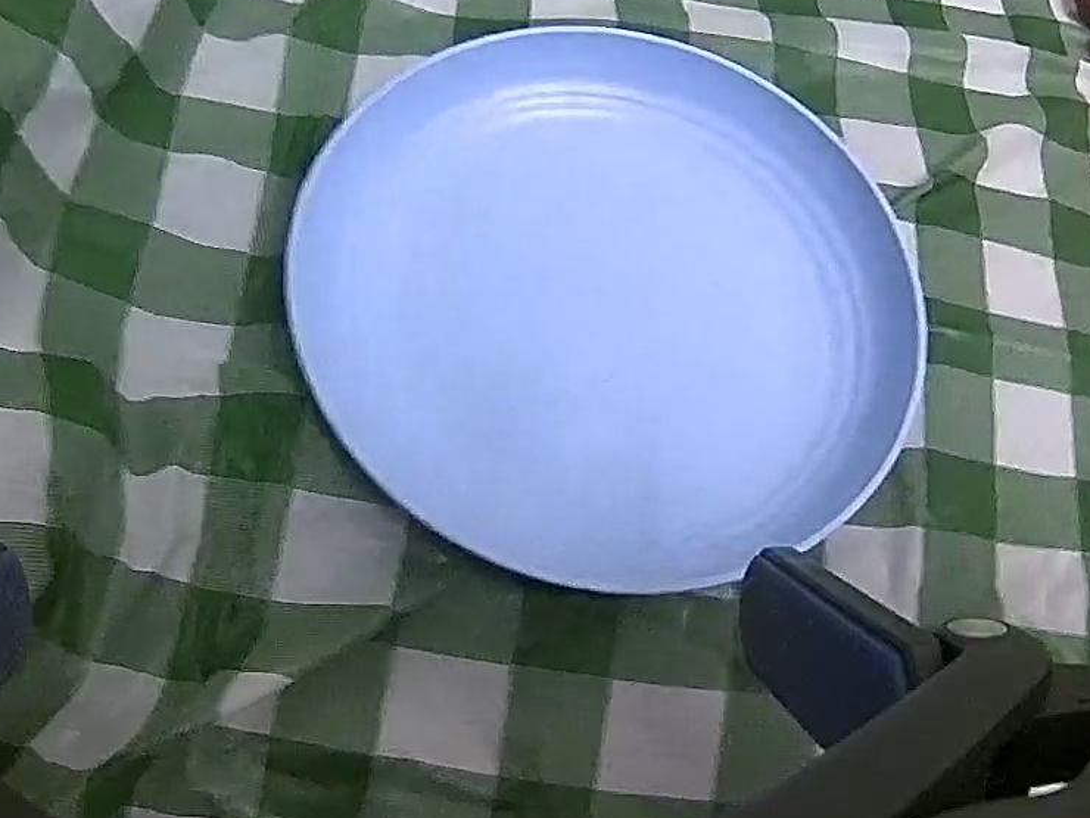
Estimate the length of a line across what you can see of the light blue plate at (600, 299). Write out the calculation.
Actual size ≈ 19.9 cm
Edge pixels: (330, 140), (880, 478)
Size in pixels = √((880 - 330)² + (478 - 140)²) = 646 px
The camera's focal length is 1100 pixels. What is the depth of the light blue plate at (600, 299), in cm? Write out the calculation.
Distance from the camera = focal length × actual size / size in pixels = 1100 × 19.9 / 646 = 33.9 cm
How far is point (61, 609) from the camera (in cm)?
25.3
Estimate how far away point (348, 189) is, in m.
0.35
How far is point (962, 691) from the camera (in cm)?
8.1
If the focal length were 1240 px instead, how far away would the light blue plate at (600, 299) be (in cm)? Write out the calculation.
Distance from the camera = focal length × actual size / size in pixels = 1240 × 19.9 / 646 = 38.2 cm
